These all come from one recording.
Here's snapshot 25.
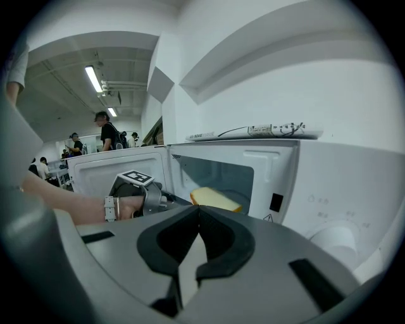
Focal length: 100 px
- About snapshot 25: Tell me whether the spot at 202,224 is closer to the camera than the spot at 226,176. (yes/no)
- yes
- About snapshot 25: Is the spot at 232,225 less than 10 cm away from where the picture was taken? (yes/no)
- yes
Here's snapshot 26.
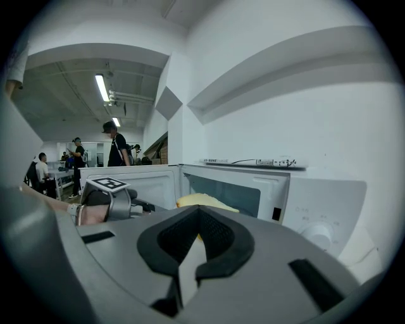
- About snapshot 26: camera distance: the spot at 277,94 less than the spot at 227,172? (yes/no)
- no
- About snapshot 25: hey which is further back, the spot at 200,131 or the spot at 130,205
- the spot at 200,131
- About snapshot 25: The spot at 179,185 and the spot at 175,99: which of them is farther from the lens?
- the spot at 175,99
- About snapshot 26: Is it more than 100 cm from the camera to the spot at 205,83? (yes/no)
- no
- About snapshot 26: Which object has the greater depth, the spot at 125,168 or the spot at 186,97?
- the spot at 186,97
